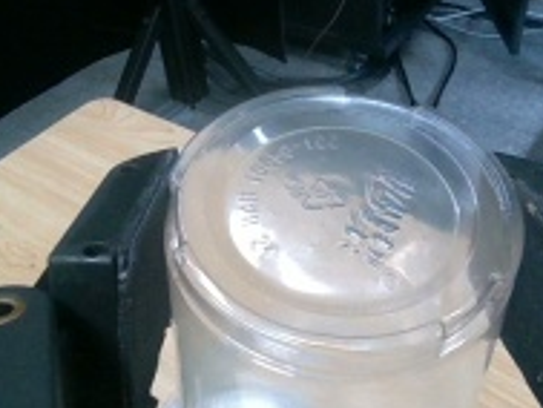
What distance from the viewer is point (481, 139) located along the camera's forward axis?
1.52 meters

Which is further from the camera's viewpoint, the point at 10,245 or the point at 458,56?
the point at 458,56

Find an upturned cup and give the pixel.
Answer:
[334,303]

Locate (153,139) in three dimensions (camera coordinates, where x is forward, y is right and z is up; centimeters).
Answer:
(61.0, -11.5, 6.4)

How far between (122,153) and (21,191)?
0.10m

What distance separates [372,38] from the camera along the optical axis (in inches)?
65.22

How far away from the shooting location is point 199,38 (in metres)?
1.62

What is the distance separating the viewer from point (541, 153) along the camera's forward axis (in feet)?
4.82

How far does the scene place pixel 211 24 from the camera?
1.54 m

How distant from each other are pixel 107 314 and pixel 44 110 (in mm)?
1668

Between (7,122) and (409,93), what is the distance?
106.0cm

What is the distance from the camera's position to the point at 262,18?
4.946 feet

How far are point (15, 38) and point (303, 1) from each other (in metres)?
0.73

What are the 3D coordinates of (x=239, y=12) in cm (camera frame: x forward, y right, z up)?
(153.6, -7.9, 47.8)

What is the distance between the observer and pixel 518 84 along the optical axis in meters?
1.67

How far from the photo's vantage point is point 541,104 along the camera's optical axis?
1.60 m
